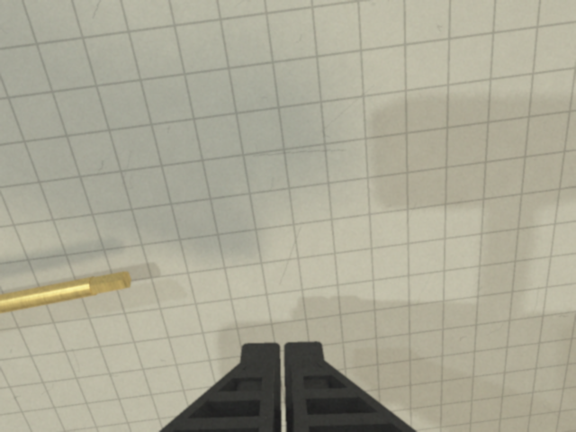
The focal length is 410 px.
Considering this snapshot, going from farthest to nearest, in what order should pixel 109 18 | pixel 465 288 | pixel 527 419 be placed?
pixel 527 419 → pixel 465 288 → pixel 109 18

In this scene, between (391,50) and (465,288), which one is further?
(465,288)

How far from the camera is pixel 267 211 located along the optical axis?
0.411 feet

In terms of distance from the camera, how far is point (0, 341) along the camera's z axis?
0.14m

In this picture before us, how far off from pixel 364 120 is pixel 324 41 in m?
0.02

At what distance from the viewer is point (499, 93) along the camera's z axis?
4.55 inches

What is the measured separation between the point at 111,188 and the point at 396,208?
85 mm

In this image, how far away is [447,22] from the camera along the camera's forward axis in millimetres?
108

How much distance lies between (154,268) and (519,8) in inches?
5.00

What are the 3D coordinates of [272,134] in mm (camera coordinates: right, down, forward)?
(-4, -23, 117)

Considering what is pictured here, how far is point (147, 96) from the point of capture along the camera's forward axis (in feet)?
0.36

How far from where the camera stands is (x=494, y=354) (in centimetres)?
15.0

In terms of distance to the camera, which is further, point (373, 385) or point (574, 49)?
point (373, 385)

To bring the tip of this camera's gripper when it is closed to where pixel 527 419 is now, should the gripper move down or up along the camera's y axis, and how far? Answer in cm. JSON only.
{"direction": "down", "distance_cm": 4.5}

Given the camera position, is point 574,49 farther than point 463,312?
No

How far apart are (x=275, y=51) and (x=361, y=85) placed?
0.03 metres

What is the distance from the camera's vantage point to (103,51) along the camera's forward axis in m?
0.11

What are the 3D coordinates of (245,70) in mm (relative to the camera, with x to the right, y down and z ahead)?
(-11, -39, 110)

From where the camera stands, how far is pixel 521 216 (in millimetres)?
130

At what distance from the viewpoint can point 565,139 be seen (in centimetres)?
12.1

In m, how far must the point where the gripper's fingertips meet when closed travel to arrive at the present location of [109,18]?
0.10

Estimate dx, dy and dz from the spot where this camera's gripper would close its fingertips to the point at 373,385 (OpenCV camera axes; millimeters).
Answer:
(33, 27, 50)

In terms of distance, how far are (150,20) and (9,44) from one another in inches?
1.44

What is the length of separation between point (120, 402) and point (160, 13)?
131 mm

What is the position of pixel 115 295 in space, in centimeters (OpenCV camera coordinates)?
(-5.6, 2.6, 13.4)

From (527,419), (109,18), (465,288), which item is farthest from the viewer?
(527,419)

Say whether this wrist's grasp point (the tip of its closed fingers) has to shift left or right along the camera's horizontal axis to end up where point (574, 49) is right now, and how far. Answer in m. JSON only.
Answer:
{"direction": "right", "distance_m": 0.079}
